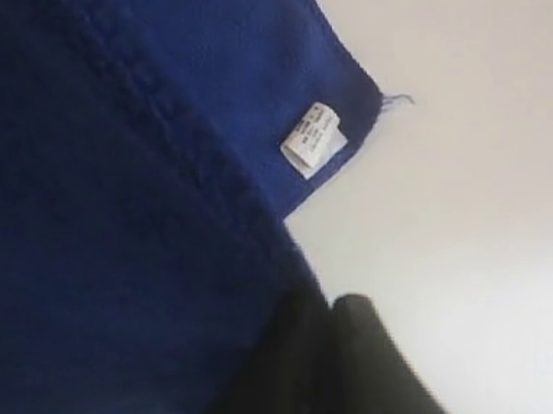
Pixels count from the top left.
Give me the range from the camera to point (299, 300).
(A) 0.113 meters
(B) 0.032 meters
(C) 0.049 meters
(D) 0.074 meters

(A) 0.113 meters

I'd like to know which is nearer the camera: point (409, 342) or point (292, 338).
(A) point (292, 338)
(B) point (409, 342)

(A) point (292, 338)

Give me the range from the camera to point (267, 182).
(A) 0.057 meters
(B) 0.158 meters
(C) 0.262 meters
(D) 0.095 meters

(C) 0.262 meters

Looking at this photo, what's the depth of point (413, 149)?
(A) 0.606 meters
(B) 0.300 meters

(B) 0.300 meters

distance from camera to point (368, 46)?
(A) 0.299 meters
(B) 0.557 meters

(A) 0.299 meters

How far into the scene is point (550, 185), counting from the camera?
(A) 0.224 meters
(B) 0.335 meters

(B) 0.335 meters

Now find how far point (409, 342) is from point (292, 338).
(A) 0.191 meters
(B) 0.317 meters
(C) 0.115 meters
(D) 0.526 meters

(A) 0.191 meters

